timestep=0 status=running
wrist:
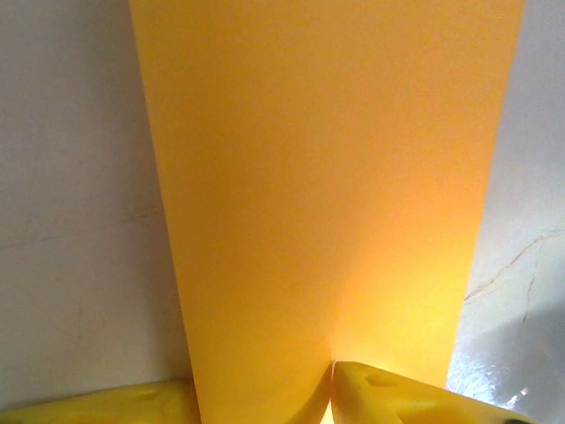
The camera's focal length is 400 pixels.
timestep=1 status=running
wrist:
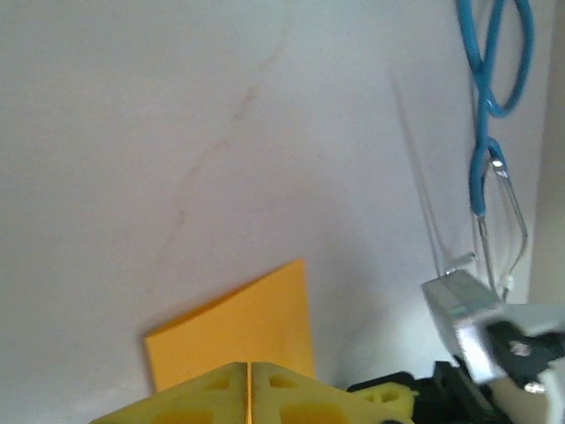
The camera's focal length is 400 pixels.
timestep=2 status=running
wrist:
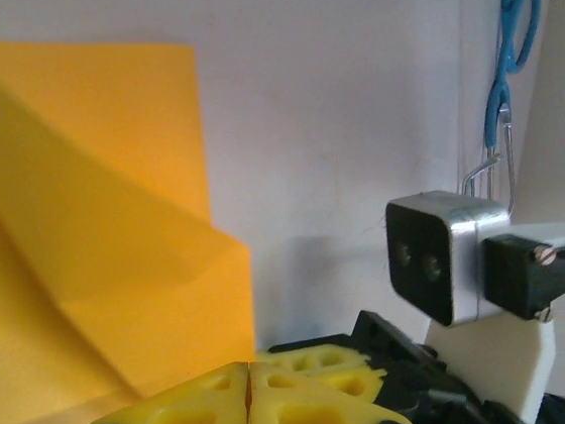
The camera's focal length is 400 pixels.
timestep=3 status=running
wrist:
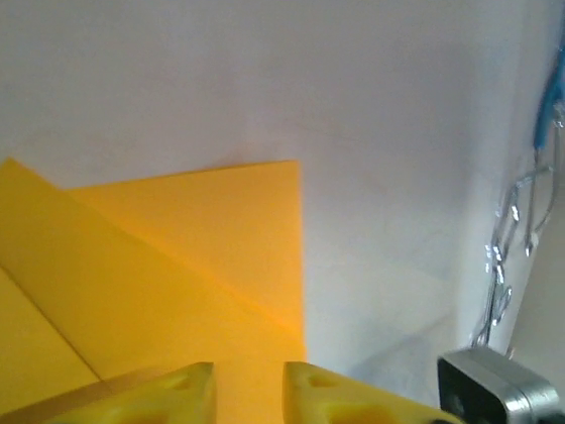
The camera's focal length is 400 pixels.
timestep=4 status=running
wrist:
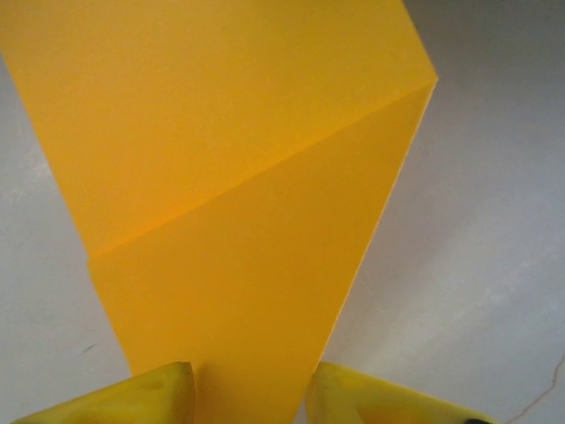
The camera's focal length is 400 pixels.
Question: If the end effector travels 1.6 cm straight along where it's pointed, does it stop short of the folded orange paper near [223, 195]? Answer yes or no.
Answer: Yes.

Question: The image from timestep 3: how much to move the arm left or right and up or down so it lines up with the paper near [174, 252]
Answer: Left by 2.0 cm / up by 2.3 cm.

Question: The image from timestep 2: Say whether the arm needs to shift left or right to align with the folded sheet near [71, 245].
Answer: Left.

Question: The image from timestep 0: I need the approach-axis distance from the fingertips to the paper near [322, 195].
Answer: 0.7 cm.

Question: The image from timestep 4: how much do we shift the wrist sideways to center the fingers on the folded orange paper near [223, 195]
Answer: Left by 0.7 cm.

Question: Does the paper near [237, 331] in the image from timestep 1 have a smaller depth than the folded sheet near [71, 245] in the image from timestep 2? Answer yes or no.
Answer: No.

